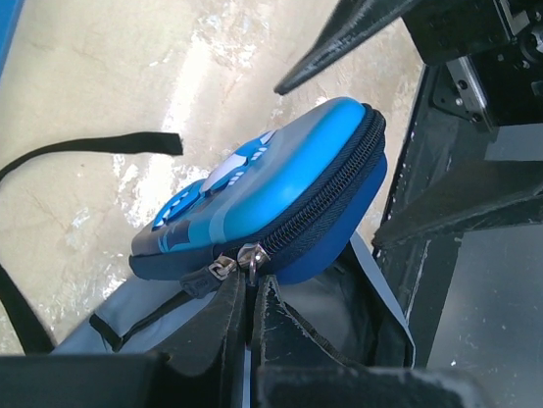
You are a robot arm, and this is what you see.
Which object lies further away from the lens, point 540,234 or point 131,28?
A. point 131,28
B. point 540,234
B
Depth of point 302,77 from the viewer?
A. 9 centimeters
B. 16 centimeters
B
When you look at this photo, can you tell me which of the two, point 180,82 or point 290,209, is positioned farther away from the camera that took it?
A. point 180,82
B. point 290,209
A
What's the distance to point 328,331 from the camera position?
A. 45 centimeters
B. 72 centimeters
A
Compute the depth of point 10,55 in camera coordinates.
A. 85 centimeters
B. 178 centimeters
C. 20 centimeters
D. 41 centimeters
D
